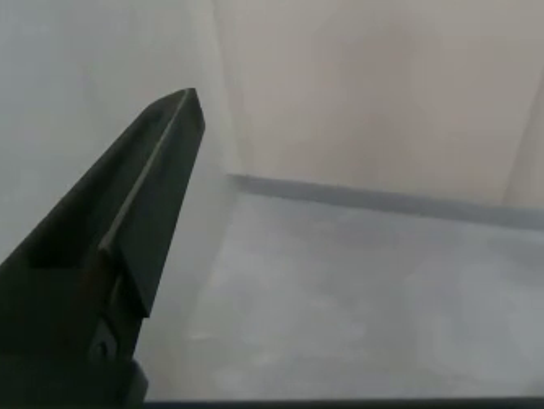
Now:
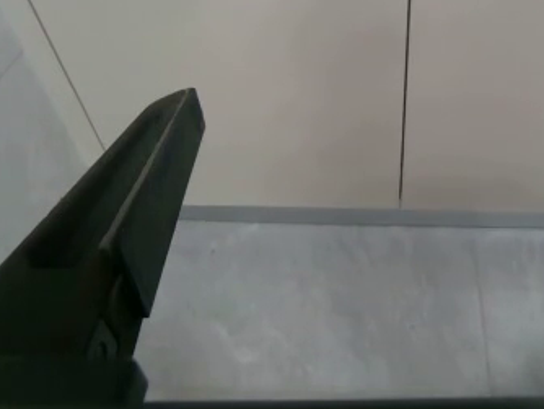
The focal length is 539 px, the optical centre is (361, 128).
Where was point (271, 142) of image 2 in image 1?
[400, 129]
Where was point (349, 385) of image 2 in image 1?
[453, 368]
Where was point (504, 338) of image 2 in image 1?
out of view
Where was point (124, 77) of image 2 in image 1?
[279, 54]
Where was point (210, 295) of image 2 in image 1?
[316, 272]
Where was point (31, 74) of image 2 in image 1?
[195, 44]
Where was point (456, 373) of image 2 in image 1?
out of view
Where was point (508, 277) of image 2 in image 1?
out of view
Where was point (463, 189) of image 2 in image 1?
out of view
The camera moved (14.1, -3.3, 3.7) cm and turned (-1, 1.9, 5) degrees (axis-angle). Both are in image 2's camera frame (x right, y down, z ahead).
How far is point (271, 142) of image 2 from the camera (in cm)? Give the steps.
Match in image 1: (400, 129)
Lens distortion: small
With the camera's turn undone = (400, 129) rotated by (1, -1.9, -5) degrees = (382, 117)
Disparity in x = 382 − 271 = 111 px
Pixels from centre = 382 − 361 = 21 px
Depth = (focal length × move right − pixels from centre × move ahead) / disparity = (539 × 14.1 − 21 × 3.7) / 111 = (7599.9 − 77.7) / 111 = 7522.2 / 111 = 67.8 cm
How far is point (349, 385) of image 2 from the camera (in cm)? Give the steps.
Match in image 1: (453, 368)
Lens distortion: small
With the camera's turn undone = (453, 368) rotated by (1, -1.9, -5) degrees = (454, 347)
Disparity in x = 454 − 349 = 105 px
Pixels from centre = 454 − 361 = 93 px
Depth = (focal length × move right − pixels from centre × move ahead) / disparity = (539 × 14.1 − 93 × 3.7) / 105 = (7599.9 − 344.1) / 105 = 7255.8 / 105 = 69.1 cm
